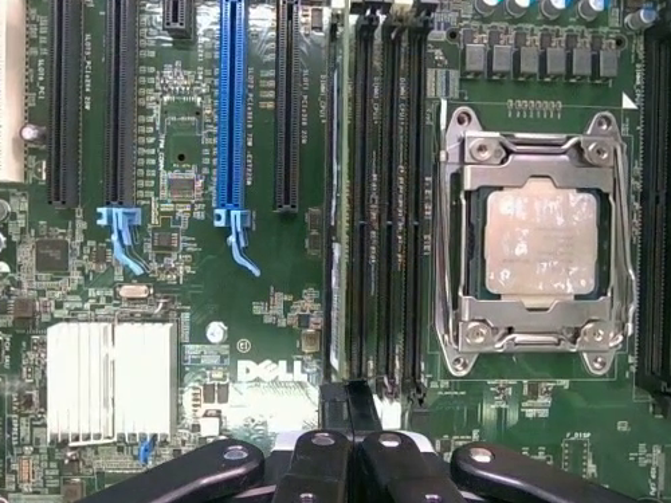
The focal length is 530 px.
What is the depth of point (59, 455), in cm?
19.7
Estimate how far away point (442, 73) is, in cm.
20.2
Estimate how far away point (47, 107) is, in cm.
19.6
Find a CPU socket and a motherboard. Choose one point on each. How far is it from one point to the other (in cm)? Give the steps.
CPU socket: at (533, 263), depth ≈ 19.9 cm
Motherboard: at (262, 153), depth ≈ 20.0 cm
Offset across the image ≈ 11.0 cm
Depth offset = 20.0 - 19.9 = 0.1 cm
Distance = sqrt(offset across the image^2 + depth offset^2) = sqrt(11.0^2 + 0.1^2) = 11.0 cm
